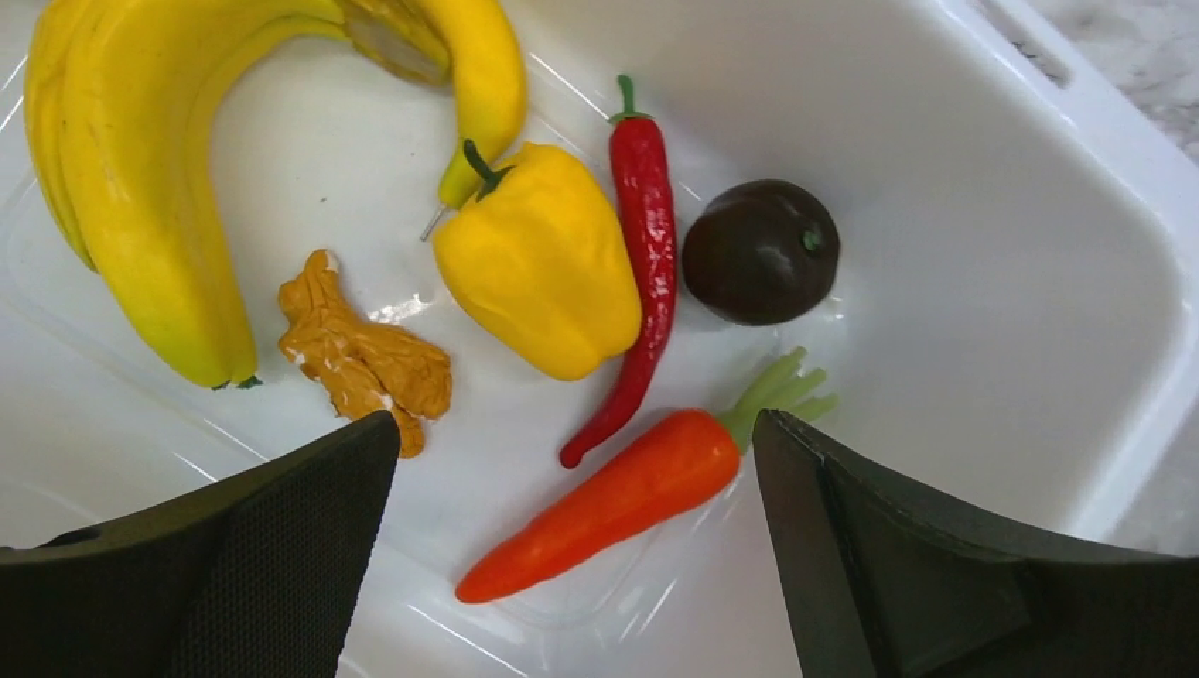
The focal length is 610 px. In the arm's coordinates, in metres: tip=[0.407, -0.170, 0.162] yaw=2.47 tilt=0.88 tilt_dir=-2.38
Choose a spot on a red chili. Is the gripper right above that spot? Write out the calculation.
Red chili: pixel (635, 144)
Where the gripper would land: (536, 385)
Gap right in the picture ≈ 0.040 m
Gap up in the picture ≈ 0.105 m
Picture right, in the arm's axes = (cos(yaw), sin(yaw)) = (cos(2.47), sin(2.47)) = (-0.783, 0.622)
Picture up, in the arm's axes = (-sin(yaw), cos(yaw)) = (-0.622, -0.783)
Move = gap right * picture right + gap up * picture up = 0.040 * (-0.783, 0.622) + 0.105 * (-0.622, -0.783) = (-0.097, -0.057) m
Goal = tip + move = (0.407, -0.170) + (-0.097, -0.057) = (0.310, -0.227) m
Length of the move = sqrt((-0.097)^2 + (-0.057)^2) = 0.113 m
Lined up (within 0.02 m)? 0.113 >= 0.02, so no
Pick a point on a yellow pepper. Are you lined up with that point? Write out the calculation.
Yellow pepper: pixel (530, 253)
Where the gripper would land: (536, 385)
Gap right in the picture ≈ -0.006 m
Gap up in the picture ≈ 0.051 m
Picture right, in the arm's axes = (cos(yaw), sin(yaw)) = (cos(2.47), sin(2.47)) = (-0.783, 0.622)
Picture up, in the arm's axes = (-sin(yaw), cos(yaw)) = (-0.622, -0.783)
Move = gap right * picture right + gap up * picture up = -0.006 * (-0.783, 0.622) + 0.051 * (-0.622, -0.783) = (-0.027, -0.044) m
Goal = tip + move = (0.407, -0.170) + (-0.027, -0.044) = (0.380, -0.214) m
Length of the move = sqrt((-0.027)^2 + (-0.044)^2) = 0.052 m
Lined up (within 0.02 m)? 0.052 >= 0.02, so no
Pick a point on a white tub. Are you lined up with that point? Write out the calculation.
White tub: pixel (1001, 331)
Where the gripper would land: (536, 385)
Gap right in the picture ≈ 0.164 m
Gap up in the picture ≈ 0.024 m
Picture right, in the arm's axes = (cos(yaw), sin(yaw)) = (cos(2.47), sin(2.47)) = (-0.783, 0.622)
Picture up, in the arm's axes = (-sin(yaw), cos(yaw)) = (-0.622, -0.783)
Move = gap right * picture right + gap up * picture up = 0.164 * (-0.783, 0.622) + 0.024 * (-0.622, -0.783) = (-0.143, 0.083) m
Goal = tip + move = (0.407, -0.170) + (-0.143, 0.083) = (0.264, -0.087) m
Length of the move = sqrt((-0.143)^2 + 0.083^2) = 0.165 m
Lined up (within 0.02 m)? 0.165 >= 0.02, so no
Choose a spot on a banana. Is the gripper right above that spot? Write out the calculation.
Banana: pixel (139, 62)
Where the gripper would land: (536, 385)
Gap right in the picture ≈ -0.133 m
Gap up in the picture ≈ 0.110 m
Picture right, in the arm's axes = (cos(yaw), sin(yaw)) = (cos(2.47), sin(2.47)) = (-0.783, 0.622)
Picture up, in the arm's axes = (-sin(yaw), cos(yaw)) = (-0.622, -0.783)
Move = gap right * picture right + gap up * picture up = -0.133 * (-0.783, 0.622) + 0.110 * (-0.622, -0.783) = (0.036, -0.169) m
Goal = tip + move = (0.407, -0.170) + (0.036, -0.169) = (0.443, -0.339) m
Length of the move = sqrt(0.036^2 + (-0.169)^2) = 0.173 m
Lined up (within 0.02 m)? 0.173 >= 0.02, so no
